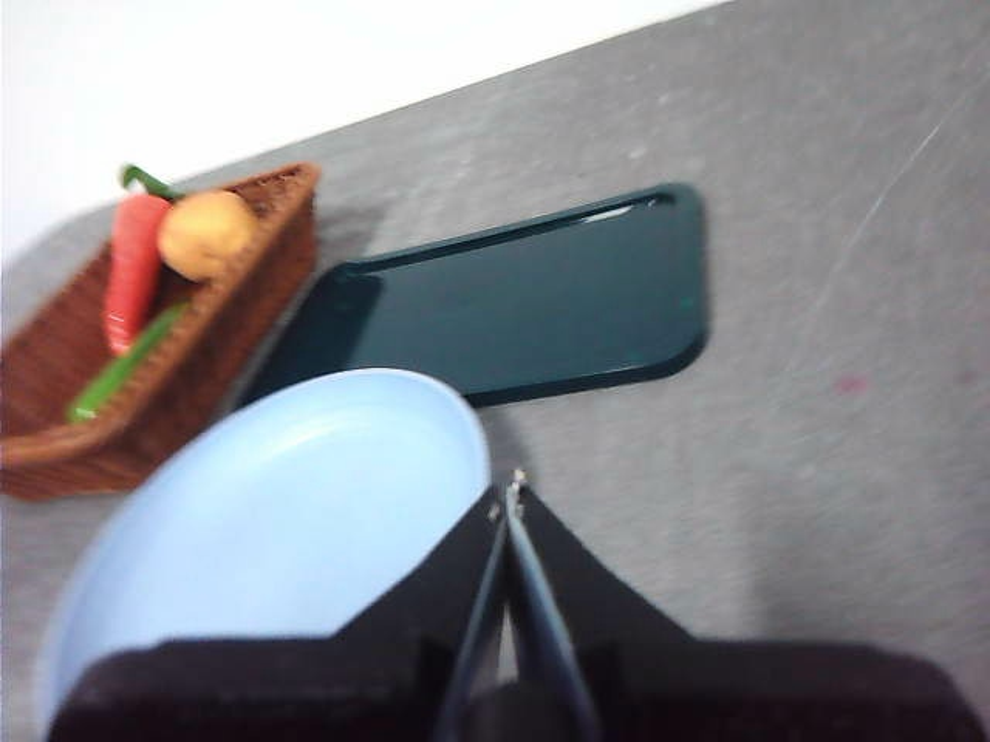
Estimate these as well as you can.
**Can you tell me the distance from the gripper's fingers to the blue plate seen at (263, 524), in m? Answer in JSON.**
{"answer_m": 0.237}

